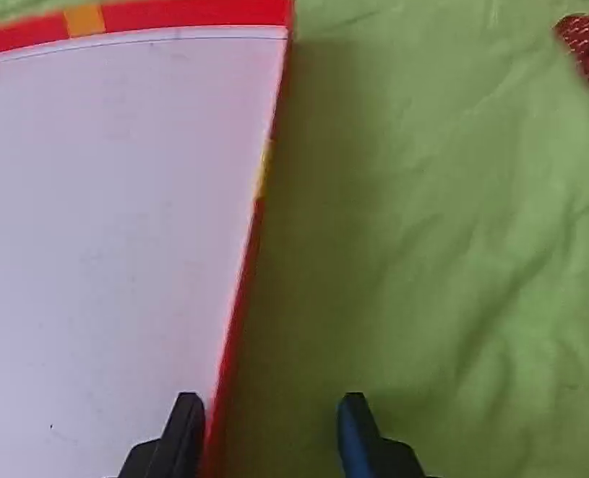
(1) closer to camera: the point seen at [175, 8] or the spot at pixel [449, 345]?
Solution: the spot at pixel [449, 345]
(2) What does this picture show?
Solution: A white panel with a red and yellow border lies on wrinkled green cloth, with two dark gripper tips at the bottom and a bit of a dark red patterned object at the upper right.
(3) distance camera the spot at pixel [204, 437]
No need to be exact. Spell it out.
Solution: ten centimetres
(4) Distance from camera to the spot at pixel [272, 384]: does it exceed 30 centimetres?
Solution: no
(5) Could you estimate how far the spot at pixel [490, 27] is from the camera? No need to be exact. Spell it out.
Solution: twenty-two centimetres
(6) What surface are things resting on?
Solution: They are resting on a wrinkled green cloth.
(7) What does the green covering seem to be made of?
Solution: Fabric
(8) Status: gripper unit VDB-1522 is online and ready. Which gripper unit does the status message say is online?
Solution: The gripper unit that is online is VDB-1522.
